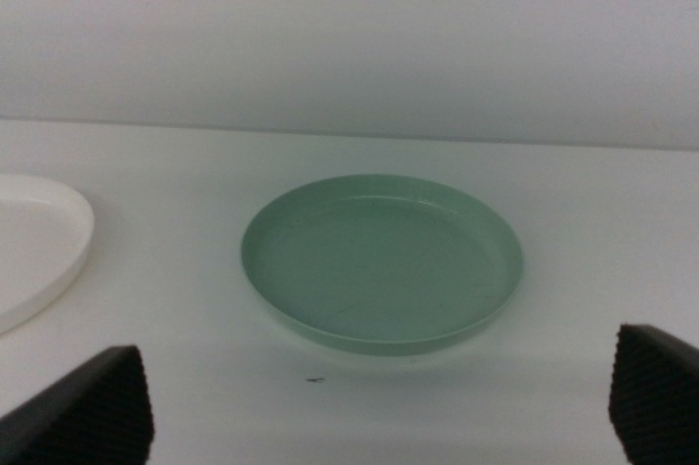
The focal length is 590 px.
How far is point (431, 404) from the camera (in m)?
0.32
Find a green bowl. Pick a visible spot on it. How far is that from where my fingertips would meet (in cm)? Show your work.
Where the fingertips would meet: at (388, 397), depth ~ 11.9 cm
Green bowl: at (382, 259), depth ~ 41.7 cm
Ahead = object depth - fingertip depth = 41.7 - 11.9 = 29.8 cm
Right of the fingertips ~ 1.4 cm
Down from the fingertips ~ -1.7 cm
Straight-line distance = sqrt(ahead**2 + right**2 + down**2) = sqrt(29.8**2 + 1.4**2 + (-1.7)**2) = 29.9 cm
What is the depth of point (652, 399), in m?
0.11
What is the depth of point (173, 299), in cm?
37.4
